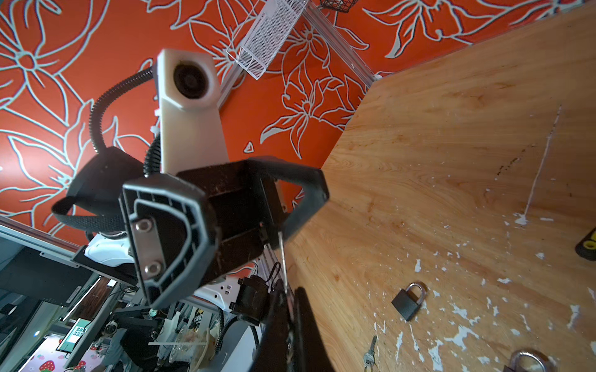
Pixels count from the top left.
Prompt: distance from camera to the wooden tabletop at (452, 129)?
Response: Estimated at 41.5 centimeters.

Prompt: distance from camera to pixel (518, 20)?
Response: Estimated at 42.4 centimeters.

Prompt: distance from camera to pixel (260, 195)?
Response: Estimated at 15.1 centimeters.

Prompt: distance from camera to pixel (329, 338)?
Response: Estimated at 40.0 centimeters.

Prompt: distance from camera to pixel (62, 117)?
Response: Estimated at 57.8 centimeters.

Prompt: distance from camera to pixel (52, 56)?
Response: Estimated at 55.0 centimeters.

